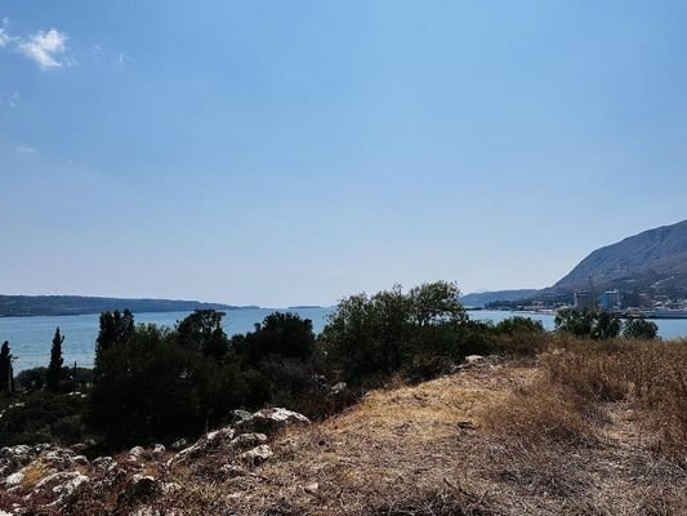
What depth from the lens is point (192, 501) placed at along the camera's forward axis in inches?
203

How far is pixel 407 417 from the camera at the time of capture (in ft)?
27.4

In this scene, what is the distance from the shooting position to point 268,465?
249 inches

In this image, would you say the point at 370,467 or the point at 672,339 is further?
the point at 672,339

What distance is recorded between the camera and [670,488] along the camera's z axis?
4.86 meters

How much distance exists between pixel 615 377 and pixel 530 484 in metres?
5.46

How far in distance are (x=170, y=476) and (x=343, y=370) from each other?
680 inches

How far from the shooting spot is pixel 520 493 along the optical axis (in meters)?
4.92

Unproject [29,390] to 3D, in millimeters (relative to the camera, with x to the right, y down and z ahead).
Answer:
(-39185, 16494, 68213)

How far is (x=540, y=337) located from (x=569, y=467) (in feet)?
51.0

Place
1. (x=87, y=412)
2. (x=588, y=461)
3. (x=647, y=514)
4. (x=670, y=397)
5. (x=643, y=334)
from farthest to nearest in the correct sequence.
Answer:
(x=643, y=334) > (x=87, y=412) > (x=670, y=397) > (x=588, y=461) > (x=647, y=514)

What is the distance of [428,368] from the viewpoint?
15725 mm

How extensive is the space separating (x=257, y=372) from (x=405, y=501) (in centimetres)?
2721

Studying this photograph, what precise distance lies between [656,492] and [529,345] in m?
15.0

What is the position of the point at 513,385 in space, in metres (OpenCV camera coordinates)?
(3.40, 2.54, 11.08)

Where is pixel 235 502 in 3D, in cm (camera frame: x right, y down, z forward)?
(-101, 229, 515)

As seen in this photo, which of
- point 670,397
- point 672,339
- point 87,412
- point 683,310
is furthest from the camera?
point 683,310

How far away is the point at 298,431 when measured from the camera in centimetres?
827

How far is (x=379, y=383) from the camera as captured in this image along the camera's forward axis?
15680mm

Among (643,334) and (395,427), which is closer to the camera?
(395,427)

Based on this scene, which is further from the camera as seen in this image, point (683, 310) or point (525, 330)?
point (683, 310)

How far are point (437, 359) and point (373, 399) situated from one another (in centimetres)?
586

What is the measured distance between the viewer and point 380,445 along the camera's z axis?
6721 millimetres
